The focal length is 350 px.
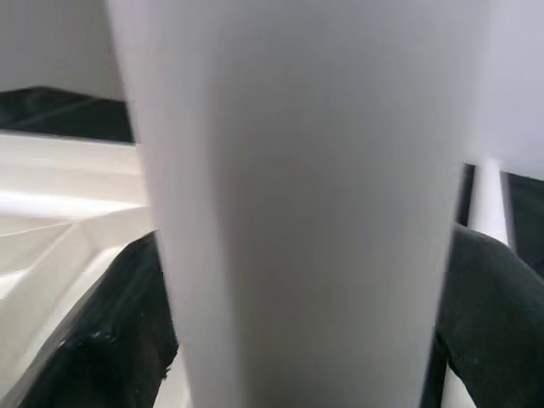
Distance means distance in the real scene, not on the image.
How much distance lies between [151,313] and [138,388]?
0.014 m

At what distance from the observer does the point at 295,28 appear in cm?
4.0

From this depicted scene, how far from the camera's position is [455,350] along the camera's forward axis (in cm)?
7.1

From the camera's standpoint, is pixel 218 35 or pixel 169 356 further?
pixel 169 356

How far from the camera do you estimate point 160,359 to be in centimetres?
6.8

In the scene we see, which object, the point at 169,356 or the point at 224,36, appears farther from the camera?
the point at 169,356

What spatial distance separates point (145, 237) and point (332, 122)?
0.051 meters

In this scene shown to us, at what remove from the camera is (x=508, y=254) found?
6.9 cm

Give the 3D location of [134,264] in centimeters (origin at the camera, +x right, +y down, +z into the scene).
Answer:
(-2.8, 1.3, 6.8)

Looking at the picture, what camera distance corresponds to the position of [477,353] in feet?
0.216

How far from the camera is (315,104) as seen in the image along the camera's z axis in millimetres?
43

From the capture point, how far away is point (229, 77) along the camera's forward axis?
43mm

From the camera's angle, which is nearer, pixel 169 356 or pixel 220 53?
pixel 220 53

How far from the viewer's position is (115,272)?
0.067 meters

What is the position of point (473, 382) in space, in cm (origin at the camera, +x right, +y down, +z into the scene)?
(3.9, 3.6, 6.7)

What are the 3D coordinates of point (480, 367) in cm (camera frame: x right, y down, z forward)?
(4.0, 3.2, 6.5)

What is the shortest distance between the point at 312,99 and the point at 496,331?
0.055m

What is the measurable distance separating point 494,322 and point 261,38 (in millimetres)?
64

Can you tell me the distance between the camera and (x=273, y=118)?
44 mm
